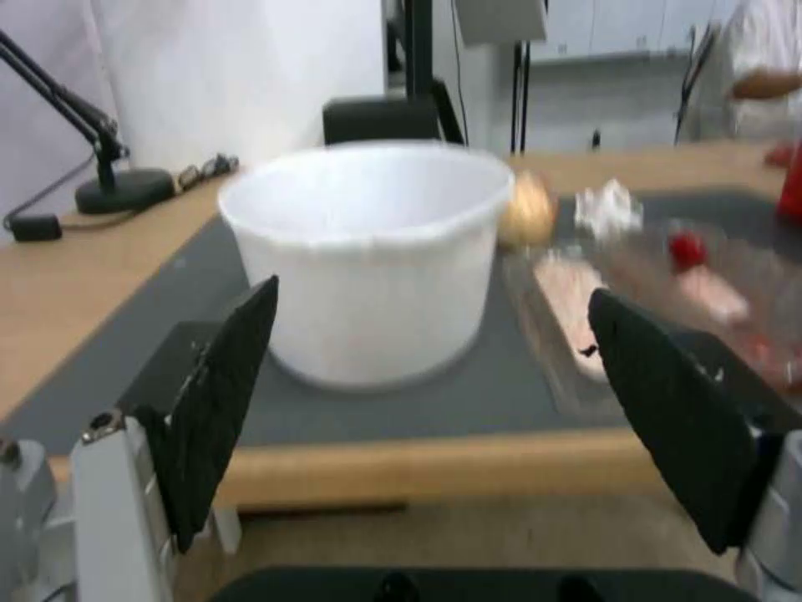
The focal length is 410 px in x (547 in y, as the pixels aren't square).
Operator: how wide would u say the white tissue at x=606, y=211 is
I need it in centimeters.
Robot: 5.6 centimeters.
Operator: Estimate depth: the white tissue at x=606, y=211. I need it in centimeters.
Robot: 46.6 centimeters.
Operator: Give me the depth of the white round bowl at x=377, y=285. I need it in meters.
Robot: 0.239 meters.
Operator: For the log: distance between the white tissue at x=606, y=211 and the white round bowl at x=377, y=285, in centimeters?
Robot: 34.5 centimeters.
